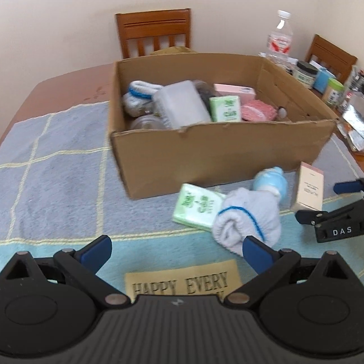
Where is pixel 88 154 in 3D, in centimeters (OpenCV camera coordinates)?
(-14.4, -4.3, 29.5)

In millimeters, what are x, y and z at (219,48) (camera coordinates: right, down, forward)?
(221, -776, 1015)

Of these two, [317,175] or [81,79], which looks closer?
[317,175]

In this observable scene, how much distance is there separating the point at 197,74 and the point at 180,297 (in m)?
0.369

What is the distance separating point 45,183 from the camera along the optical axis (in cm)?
25.7

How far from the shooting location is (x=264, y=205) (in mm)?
189

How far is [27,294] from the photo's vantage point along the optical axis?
0.048 m

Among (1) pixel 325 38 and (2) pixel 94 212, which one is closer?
(2) pixel 94 212

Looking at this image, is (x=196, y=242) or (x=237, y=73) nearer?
(x=196, y=242)

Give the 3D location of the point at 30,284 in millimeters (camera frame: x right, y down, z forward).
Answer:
(-55, 37, 54)

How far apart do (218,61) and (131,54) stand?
0.794 meters

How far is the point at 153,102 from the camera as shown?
12.48 inches

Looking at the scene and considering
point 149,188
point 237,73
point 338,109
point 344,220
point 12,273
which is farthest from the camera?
point 338,109

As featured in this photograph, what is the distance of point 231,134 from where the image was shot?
0.623 ft

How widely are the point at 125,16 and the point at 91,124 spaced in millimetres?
804

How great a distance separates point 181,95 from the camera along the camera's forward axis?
0.274 meters

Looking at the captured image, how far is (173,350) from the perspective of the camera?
0.038m

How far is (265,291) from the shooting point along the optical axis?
0.062 m

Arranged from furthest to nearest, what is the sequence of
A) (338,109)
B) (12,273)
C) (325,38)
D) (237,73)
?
1. (325,38)
2. (338,109)
3. (237,73)
4. (12,273)

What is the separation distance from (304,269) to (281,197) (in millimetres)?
158

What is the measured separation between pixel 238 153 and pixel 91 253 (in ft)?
0.561

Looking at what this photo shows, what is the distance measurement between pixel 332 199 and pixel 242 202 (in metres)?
0.185

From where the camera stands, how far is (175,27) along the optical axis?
2.775ft
